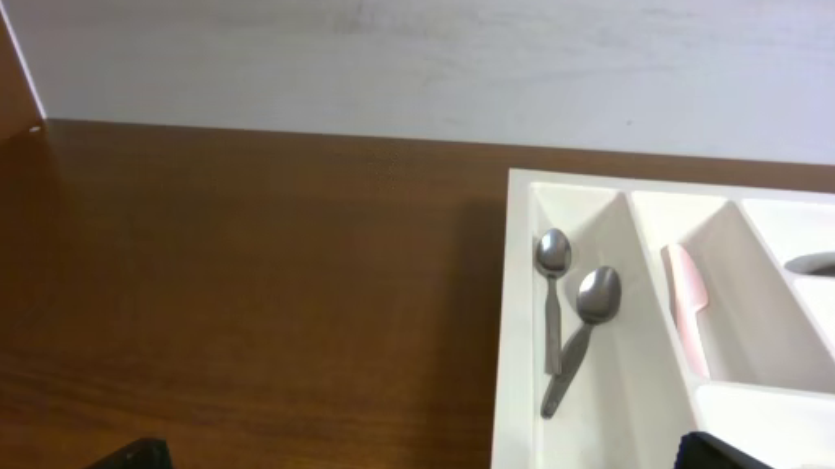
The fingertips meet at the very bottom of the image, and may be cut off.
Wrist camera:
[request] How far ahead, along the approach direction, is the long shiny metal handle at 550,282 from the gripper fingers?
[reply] Around 0.283m forward.
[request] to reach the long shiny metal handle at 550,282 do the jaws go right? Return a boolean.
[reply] true
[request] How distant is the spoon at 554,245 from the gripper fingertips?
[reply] Around 0.333m to the spoon at 554,245.
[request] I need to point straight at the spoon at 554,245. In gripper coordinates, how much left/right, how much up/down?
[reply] Move the gripper 0.097m right and 0.086m down.
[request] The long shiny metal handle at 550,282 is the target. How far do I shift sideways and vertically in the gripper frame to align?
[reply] It's 0.092m right and 0.106m down.
